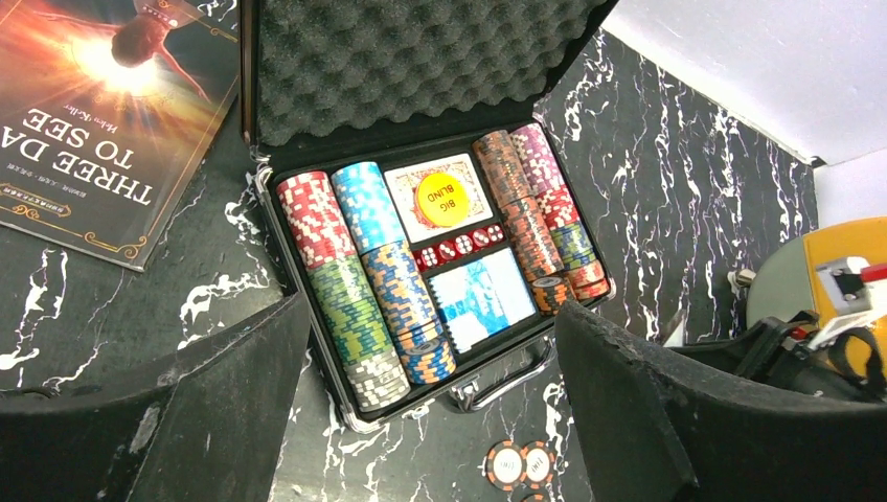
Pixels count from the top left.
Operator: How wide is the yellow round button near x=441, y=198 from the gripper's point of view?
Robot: 5.0 cm
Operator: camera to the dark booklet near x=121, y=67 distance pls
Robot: 32.4 cm
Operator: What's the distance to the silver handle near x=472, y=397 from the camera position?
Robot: 37.0 cm
